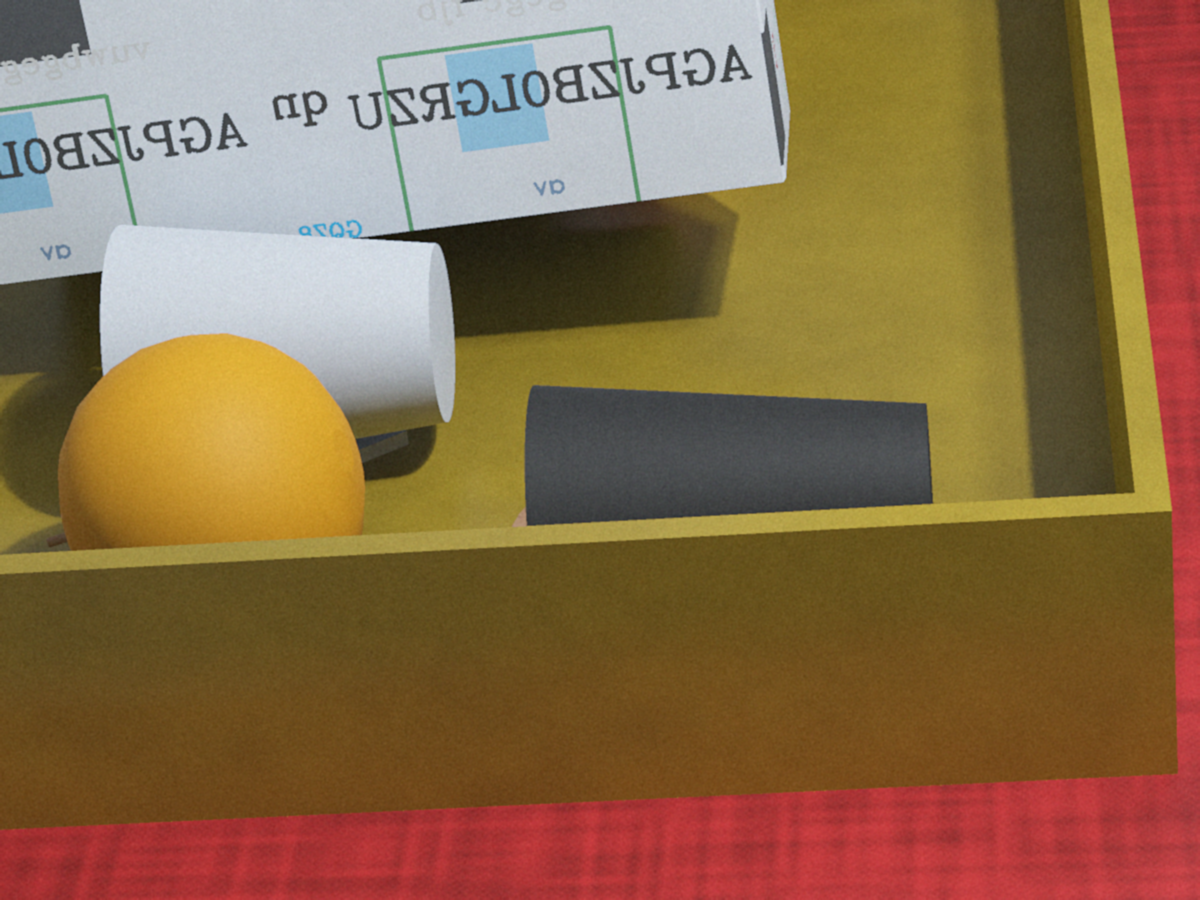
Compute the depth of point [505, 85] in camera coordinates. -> The camera sees point [505, 85] at a depth of 40.7 inches.
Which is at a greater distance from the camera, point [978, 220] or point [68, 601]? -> As for point [978, 220] and point [68, 601], the farther away is point [978, 220].
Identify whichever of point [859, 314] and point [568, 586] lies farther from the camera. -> Given point [859, 314] and point [568, 586], the farther one from the lens is point [859, 314].
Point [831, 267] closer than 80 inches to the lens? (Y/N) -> Y
